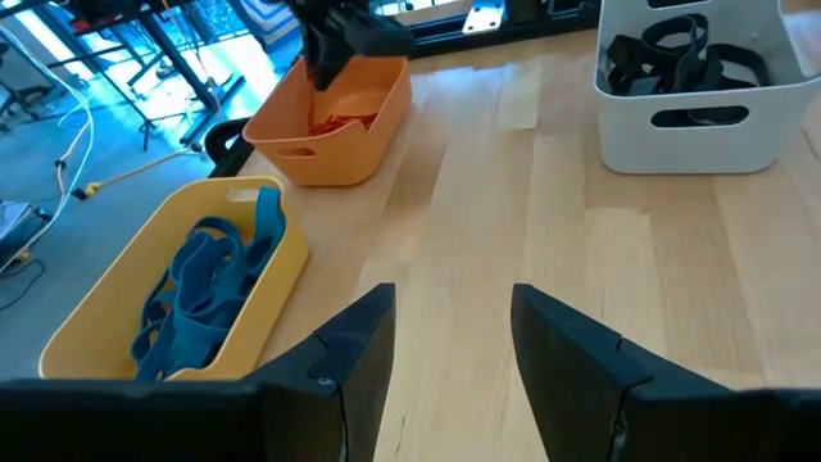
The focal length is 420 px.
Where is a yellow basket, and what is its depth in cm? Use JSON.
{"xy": [86, 353], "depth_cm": 32.8}
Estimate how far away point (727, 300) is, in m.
0.264
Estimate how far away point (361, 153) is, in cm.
42.4
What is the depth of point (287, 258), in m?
0.367
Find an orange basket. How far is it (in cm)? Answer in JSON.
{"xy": [335, 158], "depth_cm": 41.9}
